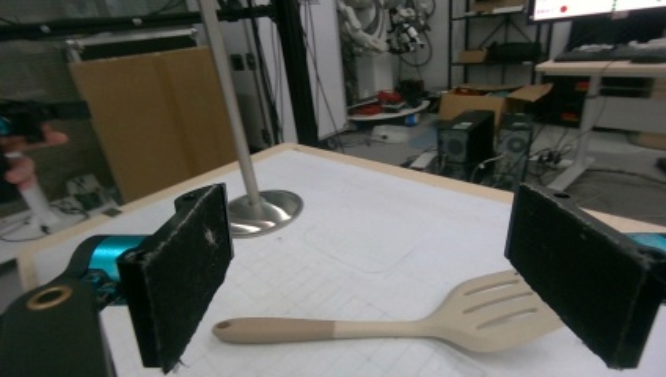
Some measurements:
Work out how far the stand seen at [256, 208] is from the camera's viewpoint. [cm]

54 centimetres

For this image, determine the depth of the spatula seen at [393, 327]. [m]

0.31 metres

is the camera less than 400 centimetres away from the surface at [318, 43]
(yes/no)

yes

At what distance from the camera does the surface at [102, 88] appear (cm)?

170 centimetres

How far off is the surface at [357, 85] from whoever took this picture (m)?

3.42 metres

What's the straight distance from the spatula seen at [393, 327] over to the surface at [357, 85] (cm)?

332 centimetres

